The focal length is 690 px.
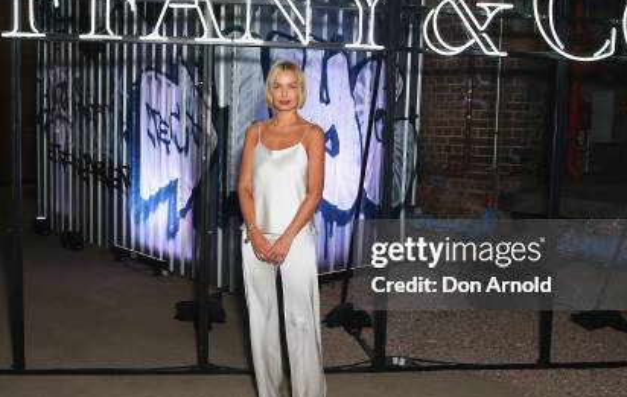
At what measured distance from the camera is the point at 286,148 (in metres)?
3.62

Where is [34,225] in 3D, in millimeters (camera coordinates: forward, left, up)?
(9184, 3814, -377)

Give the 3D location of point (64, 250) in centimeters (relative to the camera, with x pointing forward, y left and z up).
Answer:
(832, 307, -64)

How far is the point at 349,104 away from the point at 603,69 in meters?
3.81

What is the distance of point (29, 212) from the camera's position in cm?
1119

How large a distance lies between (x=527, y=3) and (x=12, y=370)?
600cm

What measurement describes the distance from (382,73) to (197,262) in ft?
9.35

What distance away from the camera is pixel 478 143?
7691 mm

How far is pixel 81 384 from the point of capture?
4377 millimetres

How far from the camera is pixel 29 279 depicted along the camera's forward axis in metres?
6.94

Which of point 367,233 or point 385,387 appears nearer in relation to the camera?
point 385,387

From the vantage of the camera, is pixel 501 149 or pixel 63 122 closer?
pixel 501 149

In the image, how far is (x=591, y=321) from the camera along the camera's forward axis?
5.97 meters

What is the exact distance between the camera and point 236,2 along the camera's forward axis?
4278 millimetres

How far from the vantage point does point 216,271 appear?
6.62 meters

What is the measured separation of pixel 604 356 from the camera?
17.6 feet

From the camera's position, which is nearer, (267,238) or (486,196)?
(267,238)

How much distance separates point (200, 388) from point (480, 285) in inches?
137

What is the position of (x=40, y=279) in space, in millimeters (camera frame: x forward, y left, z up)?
(6951, 2812, -832)

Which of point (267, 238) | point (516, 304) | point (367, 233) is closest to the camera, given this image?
point (267, 238)

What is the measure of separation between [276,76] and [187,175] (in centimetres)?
345

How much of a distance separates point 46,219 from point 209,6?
19.8ft

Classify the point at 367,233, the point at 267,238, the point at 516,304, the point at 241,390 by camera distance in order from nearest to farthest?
the point at 267,238, the point at 241,390, the point at 516,304, the point at 367,233
